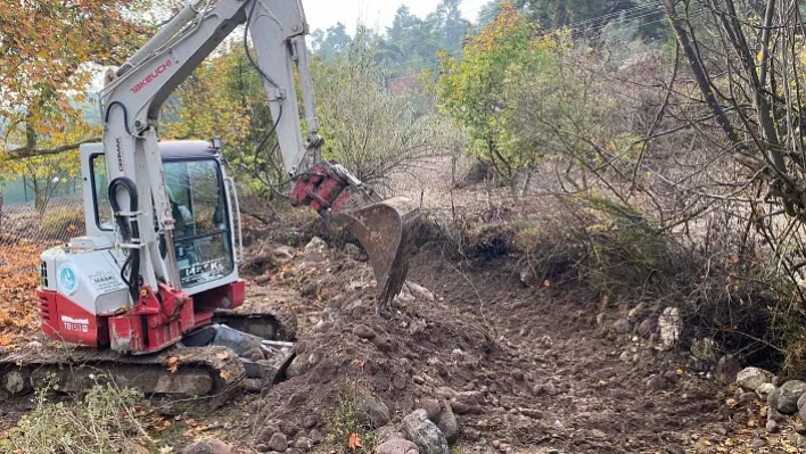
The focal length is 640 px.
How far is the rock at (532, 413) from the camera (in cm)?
543.0
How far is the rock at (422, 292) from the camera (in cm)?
809.0
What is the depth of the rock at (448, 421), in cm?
484.8
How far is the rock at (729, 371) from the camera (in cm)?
594.5
